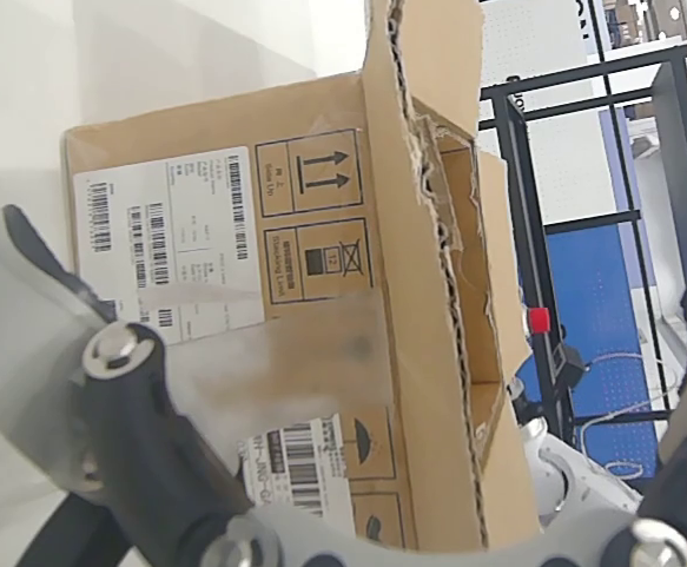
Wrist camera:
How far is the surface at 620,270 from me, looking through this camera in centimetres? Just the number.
288.5

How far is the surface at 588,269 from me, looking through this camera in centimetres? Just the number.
294.5

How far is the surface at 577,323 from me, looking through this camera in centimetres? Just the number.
300.2

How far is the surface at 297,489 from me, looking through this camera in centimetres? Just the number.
25.8

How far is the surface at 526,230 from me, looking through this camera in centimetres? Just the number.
110.3

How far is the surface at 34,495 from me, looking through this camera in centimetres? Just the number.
26.3

